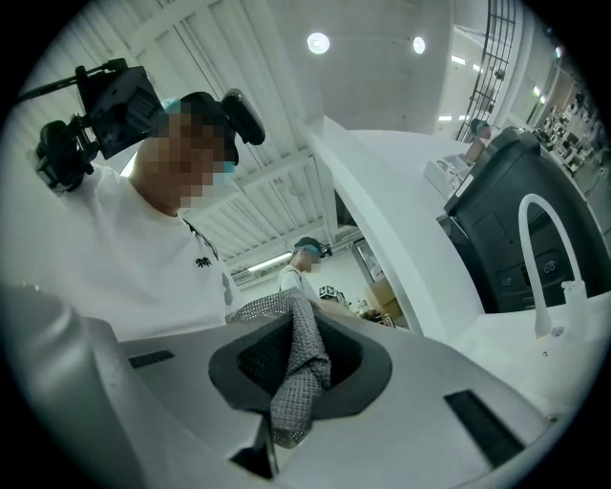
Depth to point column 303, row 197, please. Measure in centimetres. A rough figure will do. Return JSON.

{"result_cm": 242}

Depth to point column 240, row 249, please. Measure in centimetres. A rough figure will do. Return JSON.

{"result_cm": 314}

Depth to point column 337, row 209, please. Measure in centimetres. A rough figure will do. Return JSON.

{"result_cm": 271}

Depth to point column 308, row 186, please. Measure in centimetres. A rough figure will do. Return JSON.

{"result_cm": 225}

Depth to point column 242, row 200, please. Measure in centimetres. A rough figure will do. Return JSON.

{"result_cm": 206}

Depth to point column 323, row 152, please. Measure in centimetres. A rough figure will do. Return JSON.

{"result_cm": 106}

